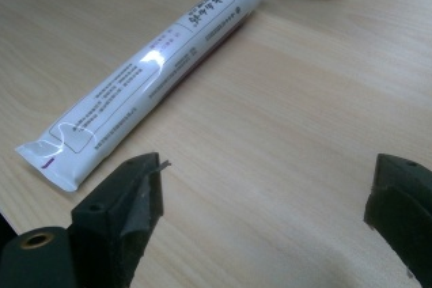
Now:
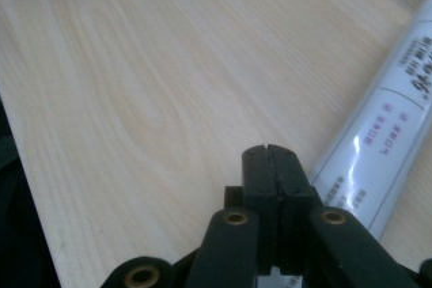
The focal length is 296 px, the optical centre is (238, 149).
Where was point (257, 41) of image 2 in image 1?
[107, 35]
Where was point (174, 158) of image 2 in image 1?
[56, 109]
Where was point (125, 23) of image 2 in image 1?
[14, 49]
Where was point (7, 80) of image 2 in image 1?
out of view
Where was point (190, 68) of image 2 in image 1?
[63, 61]
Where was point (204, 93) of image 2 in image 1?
[73, 71]
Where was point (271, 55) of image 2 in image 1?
[117, 40]
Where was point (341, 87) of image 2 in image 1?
hidden
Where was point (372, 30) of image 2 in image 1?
[182, 11]
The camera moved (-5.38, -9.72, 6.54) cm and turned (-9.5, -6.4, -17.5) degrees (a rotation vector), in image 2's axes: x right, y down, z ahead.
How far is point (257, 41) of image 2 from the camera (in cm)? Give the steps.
Same point in image 1: (107, 35)
Lens distortion: small
Without the rotation = (107, 35) rotated by (9.5, 6.4, 17.5) degrees = (184, -52)
Shift in y = -52 − 41 = -93 px
Pixels from centre = -52 − 149 = -201 px
Depth = (focal length × move down − pixels from centre × move ahead) ÷ shift = (296 × (-9.72) − (-201) × 6.54) ÷ (-93) = (-2877.12 − (-1314.54)) ÷ (-93) = -1562.58 ÷ (-93) = 16.8 cm
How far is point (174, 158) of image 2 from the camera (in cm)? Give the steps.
Same point in image 1: (56, 109)
Lens distortion: small
Without the rotation = (56, 109) rotated by (9.5, 6.4, 17.5) degrees = (118, 13)
Shift in y = 13 − 158 = -145 px
Pixels from centre = 13 − 149 = -136 px
Depth = (focal length × move down − pixels from centre × move ahead) ÷ shift = (296 × (-9.72) − (-136) × 6.54) ÷ (-145) = (-2877.12 − (-889.44)) ÷ (-145) = -1987.68 ÷ (-145) = 13.7 cm
